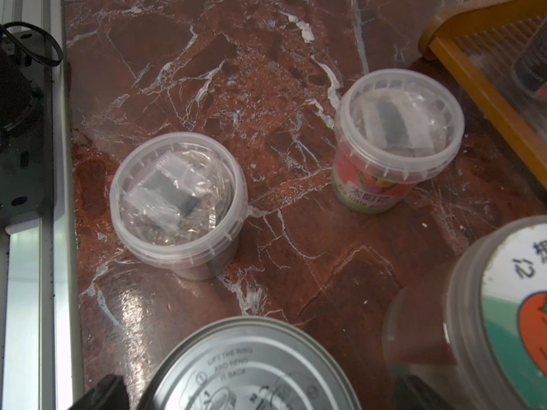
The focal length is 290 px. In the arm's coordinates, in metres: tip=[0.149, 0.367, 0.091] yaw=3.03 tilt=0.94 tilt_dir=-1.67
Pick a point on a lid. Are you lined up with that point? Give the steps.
Lid: at (249, 408)
Going straight down, the gripper lands at: (260, 387)
Gap right in the picture: about -0.004 m
Gap up in the picture: about -0.006 m
Picture right, in the arm's axes = (cos(yaw), sin(yaw)) = (cos(3.03), sin(3.03)) = (-0.994, 0.111)
Picture up, in the arm's axes = (-sin(yaw), cos(yaw)) = (-0.111, -0.994)
Move = gap right * picture right + gap up * picture up = -0.004 * (-0.994, 0.111) + (-0.006) * (-0.111, -0.994) = (0.005, 0.006) m
Goal = tip + move = (0.149, 0.367) + (0.005, 0.006) = (0.154, 0.373) m
Length of the move = sqrt(0.005^2 + 0.006^2) = 0.008 m
Lined up (within 0.02 m)? 0.008 < 0.02, so yes
